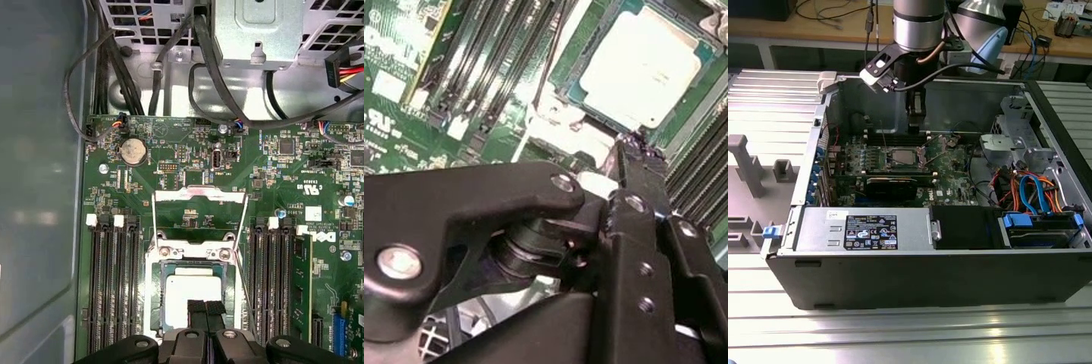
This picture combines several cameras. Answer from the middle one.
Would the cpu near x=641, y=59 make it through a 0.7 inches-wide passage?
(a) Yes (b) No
b
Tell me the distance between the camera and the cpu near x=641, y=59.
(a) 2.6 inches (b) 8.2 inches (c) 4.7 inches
b
